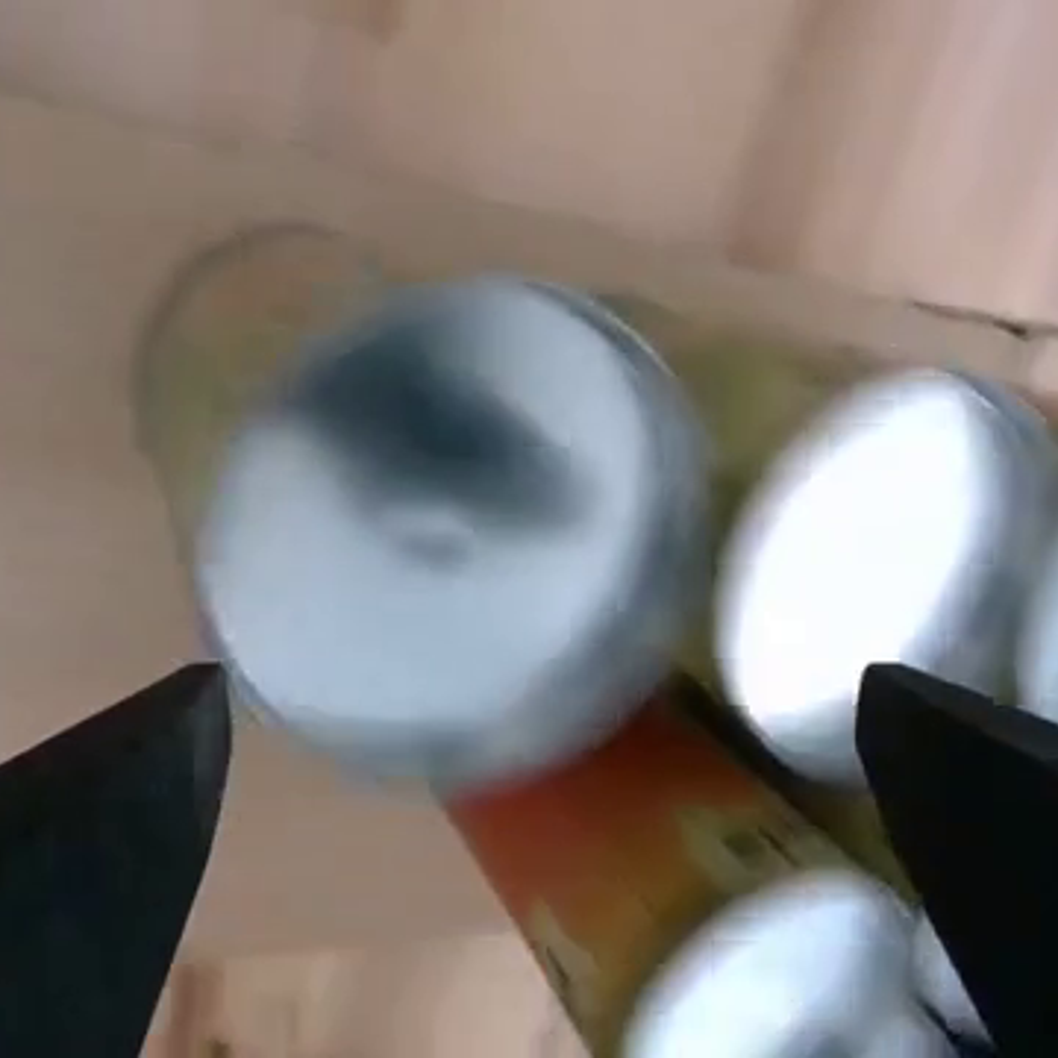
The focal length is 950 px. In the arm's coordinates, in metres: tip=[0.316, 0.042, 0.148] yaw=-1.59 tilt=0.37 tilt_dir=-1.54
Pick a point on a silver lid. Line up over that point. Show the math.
Silver lid: pixel (448, 548)
Where the gripper would land: (490, 622)
Gap right in the picture ≈ -0.006 m
Gap up in the picture ≈ 0.011 m
Picture right, in the arm's axes = (cos(yaw), sin(yaw)) = (cos(-1.59), sin(-1.59)) = (-0.019, -1.000)
Picture up, in the arm's axes = (-sin(yaw), cos(yaw)) = (1.000, -0.019)
Move = gap right * picture right + gap up * picture up = -0.006 * (-0.019, -1.000) + 0.011 * (1.000, -0.019) = (0.011, 0.006) m
Goal = tip + move = (0.316, 0.042) + (0.011, 0.006) = (0.327, 0.048) m
Distance to move = sqrt(0.011^2 + 0.006^2) = 0.013 m
Already lined up (within 0.02 m)? 0.013 < 0.02, so yes
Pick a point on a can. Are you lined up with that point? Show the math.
Can: pixel (897, 518)
Where the gripper would land: (490, 622)
Gap right in the picture ≈ 0.072 m
Gap up in the picture ≈ 0.004 m
Picture right, in the arm's axes = (cos(yaw), sin(yaw)) = (cos(-1.59), sin(-1.59)) = (-0.019, -1.000)
Picture up, in the arm's axes = (-sin(yaw), cos(yaw)) = (1.000, -0.019)
Move = gap right * picture right + gap up * picture up = 0.072 * (-0.019, -1.000) + 0.004 * (1.000, -0.019) = (0.003, -0.072) m
Goal = tip + move = (0.316, 0.042) + (0.003, -0.072) = (0.319, -0.030) m
Distance to move = sqrt(0.003^2 + (-0.072)^2) = 0.072 m
Lined up (within 0.02 m)? 0.072 >= 0.02, so no
